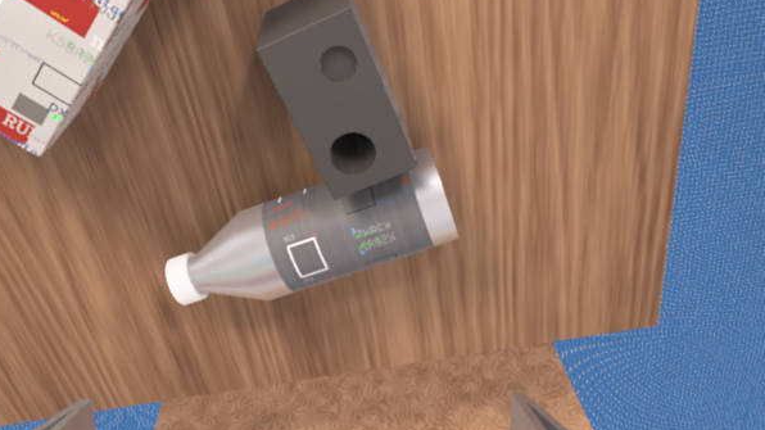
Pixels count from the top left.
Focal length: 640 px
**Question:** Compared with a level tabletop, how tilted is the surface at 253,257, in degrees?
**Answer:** Around 30 deg

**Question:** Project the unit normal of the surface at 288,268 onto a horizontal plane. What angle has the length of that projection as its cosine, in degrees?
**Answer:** Around 87 deg

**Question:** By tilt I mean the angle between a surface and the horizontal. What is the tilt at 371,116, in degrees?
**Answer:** Around 0 deg

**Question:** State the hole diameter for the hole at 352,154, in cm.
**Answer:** Around 2 centimeters

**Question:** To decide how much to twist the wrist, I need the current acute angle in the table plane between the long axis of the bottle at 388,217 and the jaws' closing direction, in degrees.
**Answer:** Around 19 deg

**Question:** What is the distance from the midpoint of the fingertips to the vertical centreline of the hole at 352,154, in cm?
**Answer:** Around 4 centimeters

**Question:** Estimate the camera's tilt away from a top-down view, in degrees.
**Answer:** Around 31 deg

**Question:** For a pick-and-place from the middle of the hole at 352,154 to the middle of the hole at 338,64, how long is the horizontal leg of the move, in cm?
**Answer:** Around 5 centimeters

